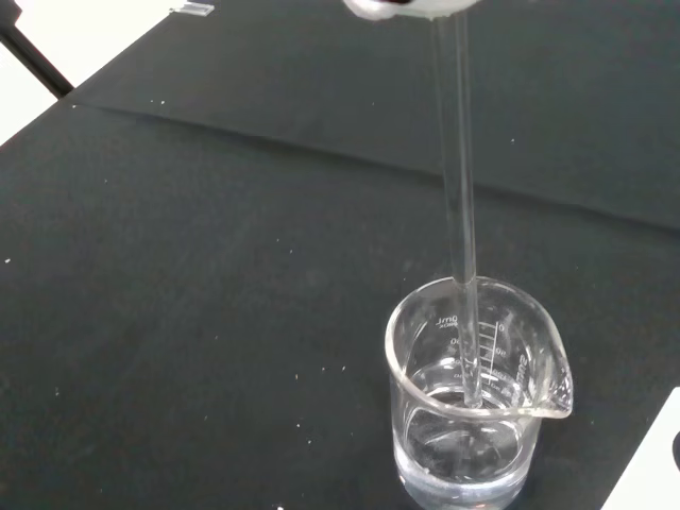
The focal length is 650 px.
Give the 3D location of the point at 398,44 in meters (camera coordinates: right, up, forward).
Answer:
(0.053, 0.201, 0.617)

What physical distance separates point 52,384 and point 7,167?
0.751ft

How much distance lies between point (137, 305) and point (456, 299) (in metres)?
0.219

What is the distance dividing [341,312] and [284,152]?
171mm

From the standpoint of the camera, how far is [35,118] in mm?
567

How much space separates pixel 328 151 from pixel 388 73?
121 millimetres

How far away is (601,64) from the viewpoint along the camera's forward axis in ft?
1.868

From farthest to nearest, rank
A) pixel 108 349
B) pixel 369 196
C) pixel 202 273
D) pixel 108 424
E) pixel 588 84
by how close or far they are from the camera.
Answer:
1. pixel 588 84
2. pixel 369 196
3. pixel 202 273
4. pixel 108 349
5. pixel 108 424

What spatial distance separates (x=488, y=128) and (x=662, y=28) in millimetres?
229

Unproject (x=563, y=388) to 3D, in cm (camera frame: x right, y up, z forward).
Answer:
(8.2, -4.9, 24.3)

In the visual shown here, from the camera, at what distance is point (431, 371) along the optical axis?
1.015ft

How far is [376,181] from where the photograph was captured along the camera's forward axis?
48.1 centimetres

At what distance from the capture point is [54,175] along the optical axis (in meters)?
0.509

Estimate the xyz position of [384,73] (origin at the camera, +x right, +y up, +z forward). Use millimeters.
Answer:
(37, 164, 583)

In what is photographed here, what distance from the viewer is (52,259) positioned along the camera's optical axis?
44.4 centimetres

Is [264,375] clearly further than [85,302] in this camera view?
No

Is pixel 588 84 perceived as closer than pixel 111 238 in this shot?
No

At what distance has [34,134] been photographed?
55.1cm

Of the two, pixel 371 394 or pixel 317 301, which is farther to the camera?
pixel 317 301

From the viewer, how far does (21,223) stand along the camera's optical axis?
1.549 ft

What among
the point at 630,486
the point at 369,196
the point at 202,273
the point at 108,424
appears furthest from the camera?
the point at 369,196

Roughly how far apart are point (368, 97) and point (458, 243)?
191 millimetres

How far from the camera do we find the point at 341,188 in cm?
47.7
